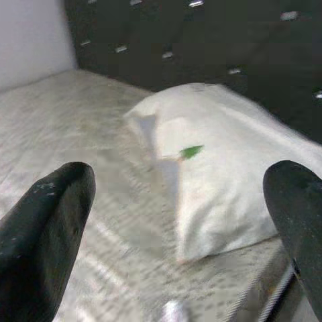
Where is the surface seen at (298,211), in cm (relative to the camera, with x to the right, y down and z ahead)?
(3.8, 1.4, 7.6)

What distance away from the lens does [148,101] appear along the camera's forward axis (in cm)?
81.3

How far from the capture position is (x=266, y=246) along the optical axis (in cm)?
52.2

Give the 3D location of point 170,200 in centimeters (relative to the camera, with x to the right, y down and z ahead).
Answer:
(2.2, 9.2, 63.7)

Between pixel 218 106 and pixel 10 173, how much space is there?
58.3cm

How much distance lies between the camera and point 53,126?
957 millimetres

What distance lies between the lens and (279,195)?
89mm

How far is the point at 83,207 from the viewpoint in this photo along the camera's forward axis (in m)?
0.09

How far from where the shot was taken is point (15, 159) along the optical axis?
806 millimetres

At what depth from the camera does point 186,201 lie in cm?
48.5

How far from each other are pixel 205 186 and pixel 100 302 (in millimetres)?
264

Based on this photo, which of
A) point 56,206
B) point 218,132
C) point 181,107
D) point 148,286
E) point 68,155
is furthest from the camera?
point 68,155

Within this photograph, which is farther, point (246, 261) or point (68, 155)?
point (68, 155)

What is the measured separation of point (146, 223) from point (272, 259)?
25.6 cm

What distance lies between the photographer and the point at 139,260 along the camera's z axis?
20.14 inches

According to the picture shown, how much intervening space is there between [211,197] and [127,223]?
0.672 feet

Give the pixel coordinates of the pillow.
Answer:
(229,174)
